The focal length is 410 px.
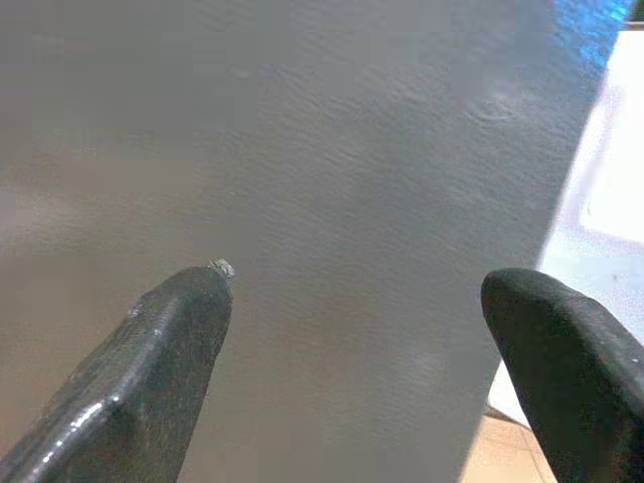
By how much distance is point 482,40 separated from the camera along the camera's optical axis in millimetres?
148

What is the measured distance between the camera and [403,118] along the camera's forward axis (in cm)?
15.9

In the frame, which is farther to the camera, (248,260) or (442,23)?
(248,260)

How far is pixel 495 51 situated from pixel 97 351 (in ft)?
0.509

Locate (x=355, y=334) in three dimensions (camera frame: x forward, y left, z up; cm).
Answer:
(19.2, -1.5, -4.3)

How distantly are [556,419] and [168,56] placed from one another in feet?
0.570

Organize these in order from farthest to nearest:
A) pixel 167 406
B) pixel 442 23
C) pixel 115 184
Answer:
pixel 115 184 → pixel 442 23 → pixel 167 406

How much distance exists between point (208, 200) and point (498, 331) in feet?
0.434

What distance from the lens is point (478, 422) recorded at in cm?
19.8

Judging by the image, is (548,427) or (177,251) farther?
(177,251)

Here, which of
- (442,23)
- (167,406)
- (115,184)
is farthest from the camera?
(115,184)

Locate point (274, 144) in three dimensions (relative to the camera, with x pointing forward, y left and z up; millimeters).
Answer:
(170, 20, 40)

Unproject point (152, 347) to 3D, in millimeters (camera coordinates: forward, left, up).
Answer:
(62, 26, -16)

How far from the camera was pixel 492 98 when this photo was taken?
0.153m

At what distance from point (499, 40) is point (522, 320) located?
11.2 centimetres

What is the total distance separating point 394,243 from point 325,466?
0.129m

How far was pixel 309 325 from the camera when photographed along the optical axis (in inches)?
7.63

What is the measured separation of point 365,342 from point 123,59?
0.160 m

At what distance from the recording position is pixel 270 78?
16.2 centimetres

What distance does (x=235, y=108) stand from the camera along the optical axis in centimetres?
16.7

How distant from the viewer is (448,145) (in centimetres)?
16.0

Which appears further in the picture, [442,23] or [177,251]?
[177,251]

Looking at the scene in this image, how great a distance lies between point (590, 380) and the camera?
0.207 ft
